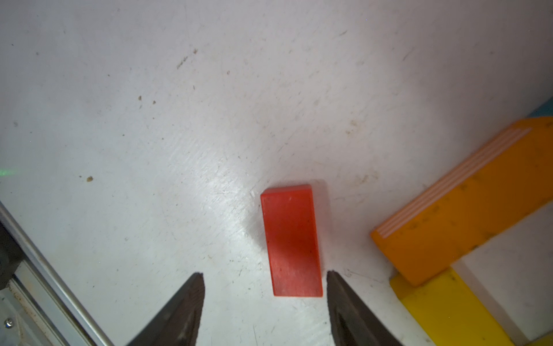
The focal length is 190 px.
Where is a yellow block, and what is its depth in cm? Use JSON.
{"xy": [448, 311], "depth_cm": 9.9}
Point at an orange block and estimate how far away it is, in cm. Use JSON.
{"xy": [466, 203], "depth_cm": 9.2}
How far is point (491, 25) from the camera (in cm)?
9.4
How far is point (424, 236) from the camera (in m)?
0.096
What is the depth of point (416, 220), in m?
0.096
